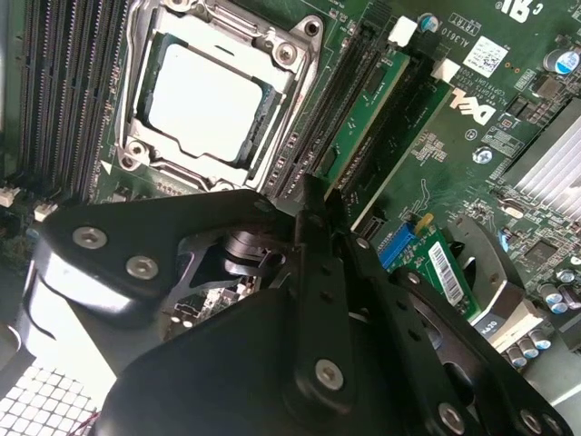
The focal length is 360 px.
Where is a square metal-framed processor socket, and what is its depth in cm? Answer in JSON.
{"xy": [219, 82], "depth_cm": 15.0}
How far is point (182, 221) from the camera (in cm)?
9.4
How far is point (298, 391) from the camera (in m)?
0.061
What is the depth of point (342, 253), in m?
0.125
